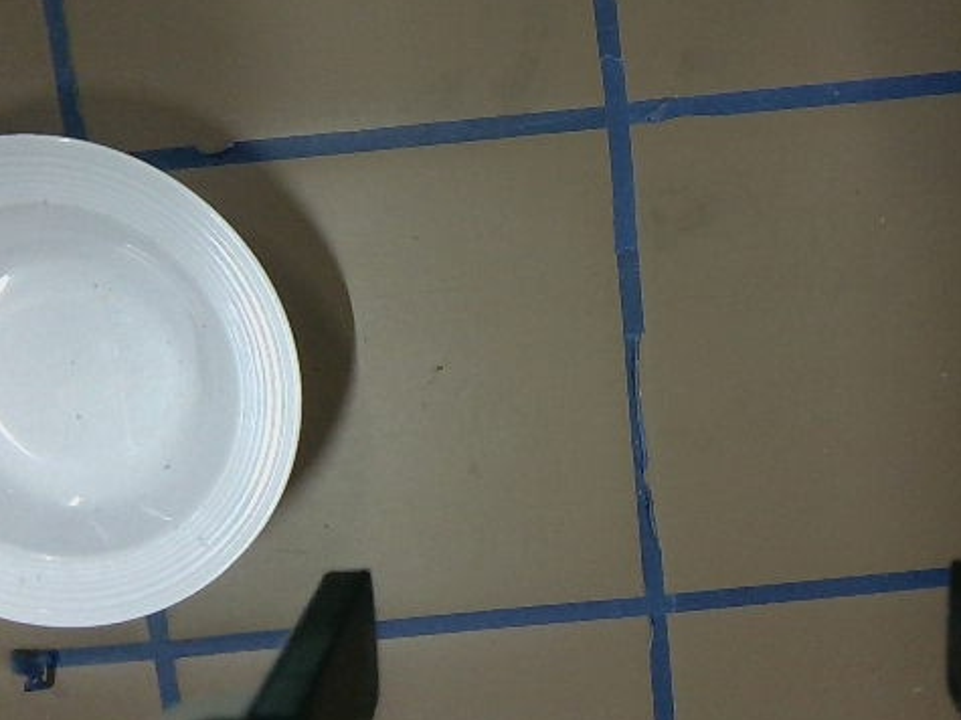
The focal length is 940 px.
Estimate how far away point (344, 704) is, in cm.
12.7
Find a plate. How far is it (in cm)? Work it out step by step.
Pixel: (120, 383)
Edges: (116, 152), (116, 619)
Size in the image = 619 − 152 = 467 px
Real size ≈ 21.3 cm
Distance from the camera = focal length × real size / size in the image = 940 × 21.3 / 467 = 42.9 cm
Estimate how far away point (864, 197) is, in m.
0.433
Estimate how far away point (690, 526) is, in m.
0.456
